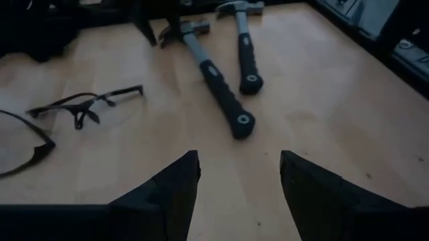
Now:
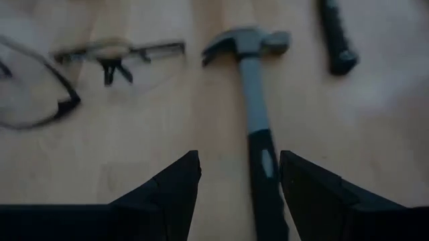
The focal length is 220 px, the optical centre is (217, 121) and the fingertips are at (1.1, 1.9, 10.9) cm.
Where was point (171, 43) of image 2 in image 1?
[131, 87]
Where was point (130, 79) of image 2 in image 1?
[97, 121]
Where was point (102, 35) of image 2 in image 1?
[72, 92]
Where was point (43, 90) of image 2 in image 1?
[21, 141]
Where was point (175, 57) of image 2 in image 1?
[136, 99]
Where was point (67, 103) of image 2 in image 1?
[43, 148]
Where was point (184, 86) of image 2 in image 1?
[144, 119]
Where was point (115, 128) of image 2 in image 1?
[86, 161]
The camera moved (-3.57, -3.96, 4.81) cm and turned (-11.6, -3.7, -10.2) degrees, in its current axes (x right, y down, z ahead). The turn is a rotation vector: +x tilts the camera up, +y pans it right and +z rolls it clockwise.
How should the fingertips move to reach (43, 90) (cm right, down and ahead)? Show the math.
Same point in image 1: (21, 141)
Lens distortion: small
Corrected for the turn = (21, 141) rotated by (11.6, 3.7, 10.2) degrees = (45, 64)
Shift in y = 64 - 90 = -26 px
Pixels from centre = 64 - 121 = -57 px
Depth = (focal length * move down - pixels from centre * move ahead) / shift = (220 * (-3.96) - (-57) * 4.81) / (-26) = (-871.2 - (-274.17)) / (-26) = -597.03 / (-26) = 23.0 cm
Right of the camera ≈ -18.5 cm
Down from the camera ≈ -3.4 cm
From the fingertips = (right, down, depth) - fingertips = (-18.5, -3.4, 23.0) - (1.1, 1.9, 10.9) = (-19.6, -5.3, 12.1) cm
Is that point where the fingertips would close? no
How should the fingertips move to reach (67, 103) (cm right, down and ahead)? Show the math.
Same point in image 1: (43, 148)
Lens distortion: small
Corrected for the turn = (43, 148) rotated by (11.6, 3.7, 10.2) degrees = (65, 74)
Shift in y = 74 - 103 = -29 px
Pixels from centre = 74 - 121 = -47 px
Depth = (focal length * move down - pixels from centre * move ahead) / shift = (220 * (-3.96) - (-47) * 4.81) / (-29) = (-871.2 - (-226.07)) / (-29) = -645.13 / (-29) = 22.2 cm
Right of the camera ≈ -15.4 cm
Down from the camera ≈ -1.9 cm
From the fingertips = (right, down, depth) - fingertips = (-15.4, -1.9, 22.2) - (1.1, 1.9, 10.9) = (-16.5, -3.8, 11.3) cm
Is that point where the fingertips would close? no
